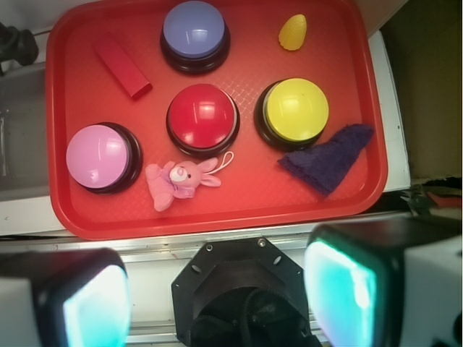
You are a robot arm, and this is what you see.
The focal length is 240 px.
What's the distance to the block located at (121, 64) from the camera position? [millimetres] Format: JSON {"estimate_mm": 284}
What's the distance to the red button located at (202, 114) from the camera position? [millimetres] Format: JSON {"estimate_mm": 259}
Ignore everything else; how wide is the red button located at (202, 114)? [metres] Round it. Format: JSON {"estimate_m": 0.08}
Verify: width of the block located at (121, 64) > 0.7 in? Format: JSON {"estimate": true}
